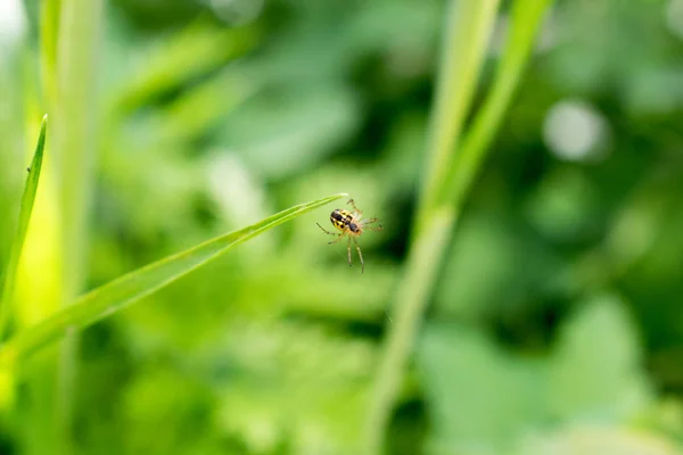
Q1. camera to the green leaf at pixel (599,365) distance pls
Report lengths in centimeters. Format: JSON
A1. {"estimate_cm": 31.6}

